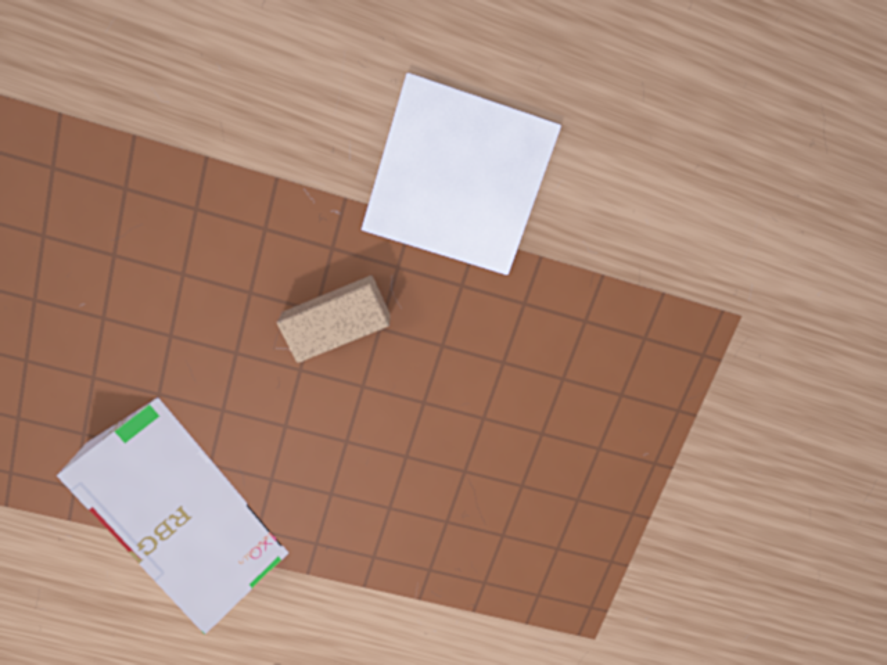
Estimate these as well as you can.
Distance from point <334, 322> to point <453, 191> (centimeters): 9.0 cm
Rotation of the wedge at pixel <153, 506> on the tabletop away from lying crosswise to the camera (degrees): 58 degrees
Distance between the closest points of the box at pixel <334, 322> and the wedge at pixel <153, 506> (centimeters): 8.3 cm
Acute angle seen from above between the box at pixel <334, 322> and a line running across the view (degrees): 22 degrees
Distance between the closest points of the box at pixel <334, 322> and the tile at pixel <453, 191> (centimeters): 2.2 cm
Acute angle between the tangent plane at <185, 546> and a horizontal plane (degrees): 36 degrees
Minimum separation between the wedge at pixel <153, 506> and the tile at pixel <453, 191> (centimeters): 15.0 cm
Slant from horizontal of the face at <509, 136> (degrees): 0 degrees
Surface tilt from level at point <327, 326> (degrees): 0 degrees
